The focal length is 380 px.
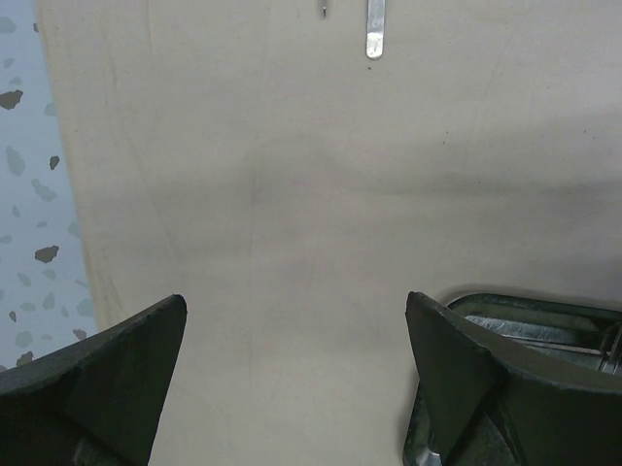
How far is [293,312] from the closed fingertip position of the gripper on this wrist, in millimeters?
135

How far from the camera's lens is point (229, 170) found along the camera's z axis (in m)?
0.259

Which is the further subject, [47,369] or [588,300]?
[588,300]

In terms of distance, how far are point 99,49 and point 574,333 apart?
1.266 ft

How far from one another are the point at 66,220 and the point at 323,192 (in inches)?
7.25

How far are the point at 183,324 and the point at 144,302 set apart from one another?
0.156 meters

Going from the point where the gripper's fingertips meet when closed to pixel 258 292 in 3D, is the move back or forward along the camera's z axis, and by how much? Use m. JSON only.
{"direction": "forward", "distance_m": 0.129}

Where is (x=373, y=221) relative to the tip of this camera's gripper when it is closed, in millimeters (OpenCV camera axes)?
(47, -34, 116)

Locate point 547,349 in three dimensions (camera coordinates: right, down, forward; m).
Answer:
(0.172, 0.084, 0.280)

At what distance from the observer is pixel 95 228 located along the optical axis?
269 mm

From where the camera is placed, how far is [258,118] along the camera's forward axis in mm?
251

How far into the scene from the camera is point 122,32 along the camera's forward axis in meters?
0.241

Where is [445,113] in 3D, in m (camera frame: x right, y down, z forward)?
(0.084, -0.081, 0.248)

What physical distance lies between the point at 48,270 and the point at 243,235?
148mm

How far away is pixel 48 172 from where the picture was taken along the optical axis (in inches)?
10.26

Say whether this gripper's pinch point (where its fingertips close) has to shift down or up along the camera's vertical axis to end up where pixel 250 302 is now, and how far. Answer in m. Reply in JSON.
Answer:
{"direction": "down", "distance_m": 0.024}

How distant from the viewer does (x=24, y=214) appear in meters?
0.267

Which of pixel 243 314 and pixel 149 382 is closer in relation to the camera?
pixel 149 382

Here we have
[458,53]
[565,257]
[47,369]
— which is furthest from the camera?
[565,257]

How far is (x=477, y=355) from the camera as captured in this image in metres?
0.086

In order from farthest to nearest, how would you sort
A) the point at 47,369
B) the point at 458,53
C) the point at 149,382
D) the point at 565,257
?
the point at 565,257 > the point at 458,53 > the point at 149,382 > the point at 47,369

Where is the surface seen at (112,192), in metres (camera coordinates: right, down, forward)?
(-0.143, -0.030, 0.263)

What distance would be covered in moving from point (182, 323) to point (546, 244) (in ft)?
0.809

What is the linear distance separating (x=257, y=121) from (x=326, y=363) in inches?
7.19

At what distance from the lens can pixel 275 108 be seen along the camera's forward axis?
0.250 meters

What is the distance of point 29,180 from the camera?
26.2 cm

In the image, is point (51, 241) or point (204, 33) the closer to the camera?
point (204, 33)
